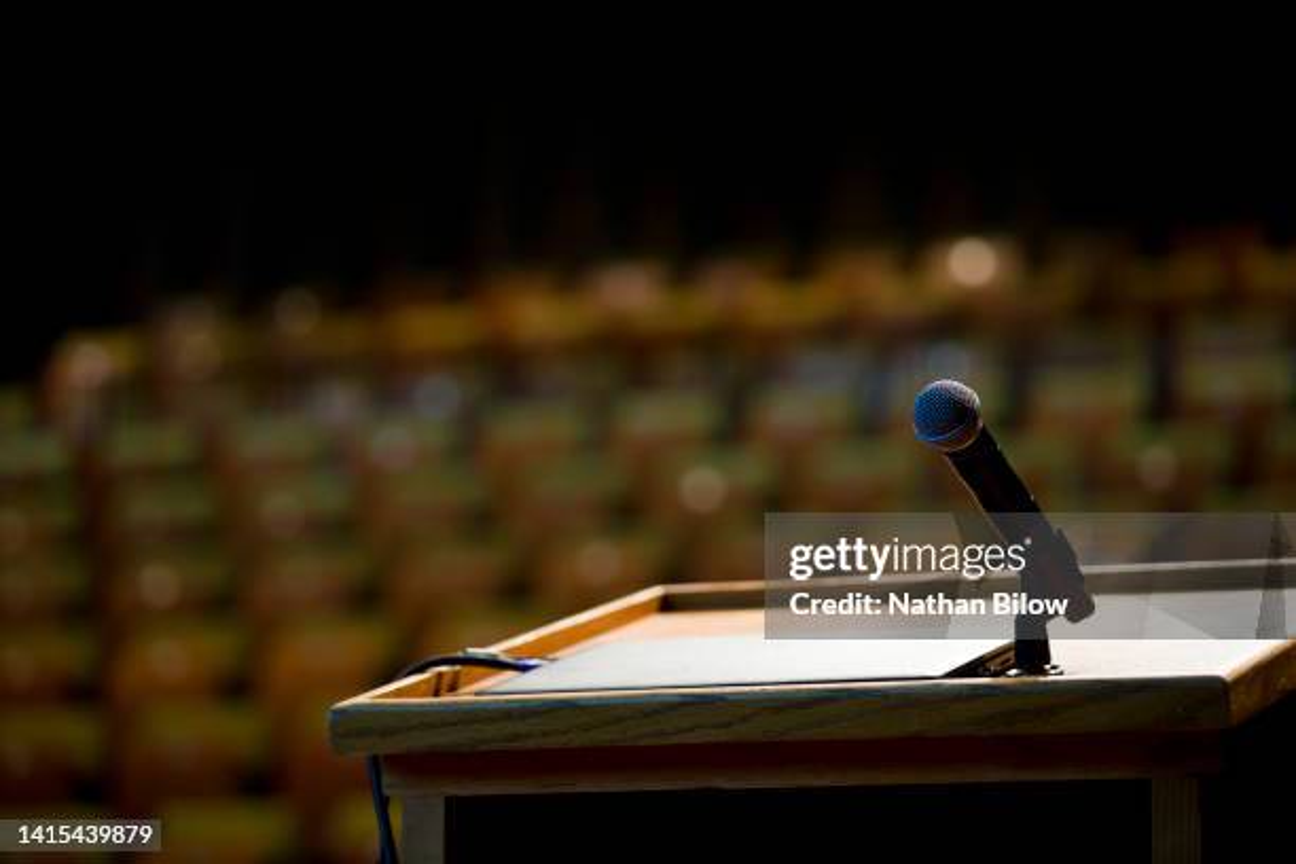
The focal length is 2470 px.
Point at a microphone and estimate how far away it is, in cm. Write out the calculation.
Pixel: (1000, 492)
Edges: (926, 386), (1087, 617)
Size in the image = sqrt((1087 - 926)**2 + (617 - 386)**2) = 282 px
True size ~ 15.5 cm
Depth = focal length * true size / size in the image = 2470 * 15.5 / 282 = 135.8 cm
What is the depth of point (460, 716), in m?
1.347
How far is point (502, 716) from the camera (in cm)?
134.0
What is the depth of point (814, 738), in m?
1.306
